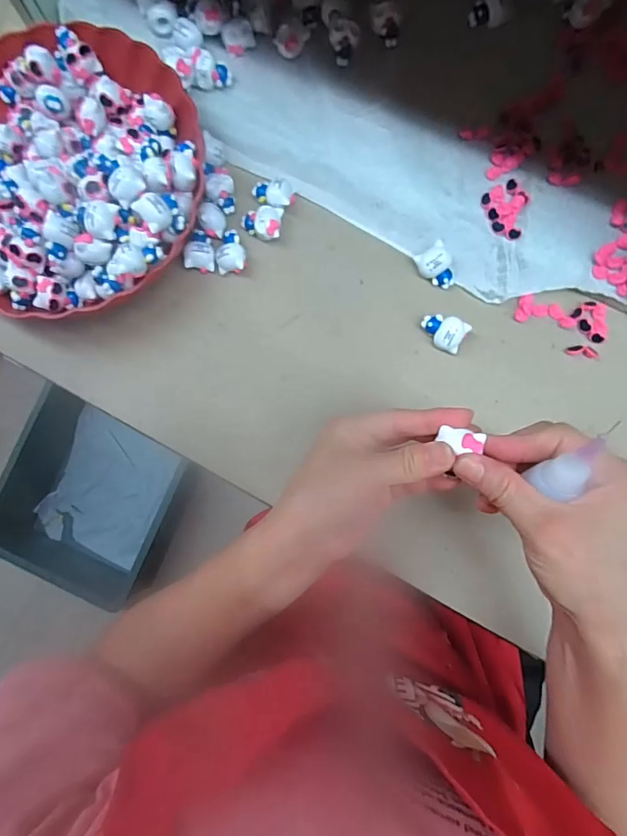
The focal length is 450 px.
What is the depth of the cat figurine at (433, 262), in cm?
36.2
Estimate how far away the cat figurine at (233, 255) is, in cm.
38.3
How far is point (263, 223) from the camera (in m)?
0.372
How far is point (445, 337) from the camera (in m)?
0.350
